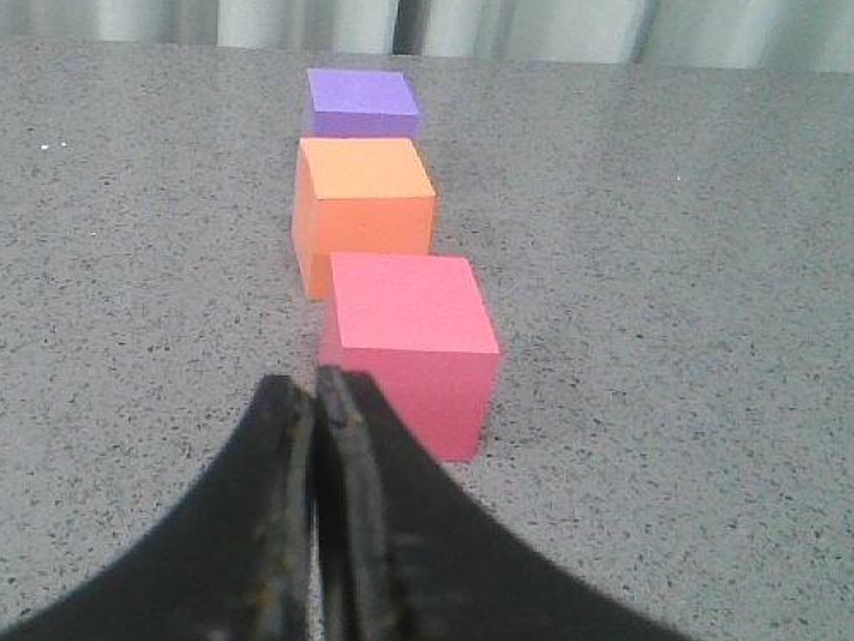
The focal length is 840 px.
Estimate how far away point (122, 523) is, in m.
0.308
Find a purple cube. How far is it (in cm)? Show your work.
Position in the image: (350, 103)
Edge pixels: (306, 102), (416, 104)
Span in the image = √((416 − 306)² + (104 − 102)²) = 110 px
Physical span ≈ 6.4 cm
Depth = focal length × physical span ÷ span in the image = 840 × 6.4 ÷ 110 = 48.9 cm
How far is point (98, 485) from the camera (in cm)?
32.2
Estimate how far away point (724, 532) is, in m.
0.328
